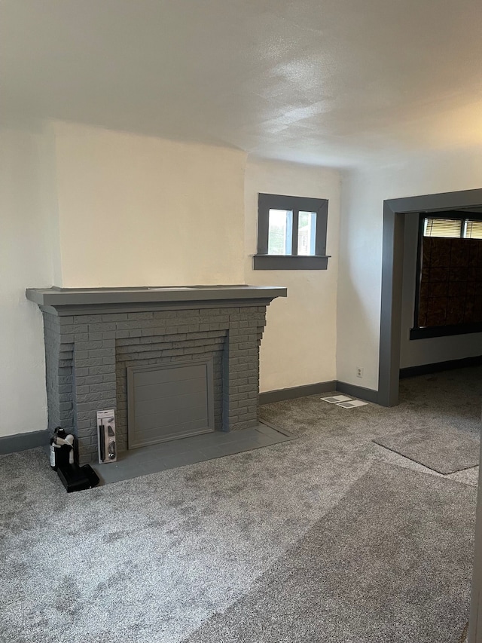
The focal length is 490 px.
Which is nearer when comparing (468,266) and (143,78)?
(143,78)

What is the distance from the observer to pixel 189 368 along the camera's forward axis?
3.99m

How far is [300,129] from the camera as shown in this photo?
3551 millimetres

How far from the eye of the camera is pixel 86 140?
11.3 ft

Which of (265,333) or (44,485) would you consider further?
(265,333)

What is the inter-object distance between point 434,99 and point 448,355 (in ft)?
14.4

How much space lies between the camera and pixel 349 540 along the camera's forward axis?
2.55m

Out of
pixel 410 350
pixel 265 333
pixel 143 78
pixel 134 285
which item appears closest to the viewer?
pixel 143 78

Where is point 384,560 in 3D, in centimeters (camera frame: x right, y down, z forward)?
(70, 117, 238)

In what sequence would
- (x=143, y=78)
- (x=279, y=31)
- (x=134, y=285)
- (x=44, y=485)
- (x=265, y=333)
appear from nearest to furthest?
(x=279, y=31) < (x=143, y=78) < (x=44, y=485) < (x=134, y=285) < (x=265, y=333)

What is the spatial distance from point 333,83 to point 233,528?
247 centimetres

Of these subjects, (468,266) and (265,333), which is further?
(468,266)

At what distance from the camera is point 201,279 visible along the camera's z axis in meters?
4.12

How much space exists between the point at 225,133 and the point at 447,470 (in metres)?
2.91

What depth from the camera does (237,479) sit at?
3248mm

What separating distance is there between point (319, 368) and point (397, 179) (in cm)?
211

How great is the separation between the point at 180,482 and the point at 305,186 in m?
3.21

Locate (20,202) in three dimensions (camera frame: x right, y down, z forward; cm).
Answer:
(-162, -88, 358)

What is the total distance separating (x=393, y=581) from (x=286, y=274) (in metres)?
3.22

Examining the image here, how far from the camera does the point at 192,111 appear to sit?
3098 mm

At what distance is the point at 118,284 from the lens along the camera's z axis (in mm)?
3705

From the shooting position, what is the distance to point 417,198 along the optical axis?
176 inches

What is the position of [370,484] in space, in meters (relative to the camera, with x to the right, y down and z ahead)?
(0.85, 1.07, 3.19)
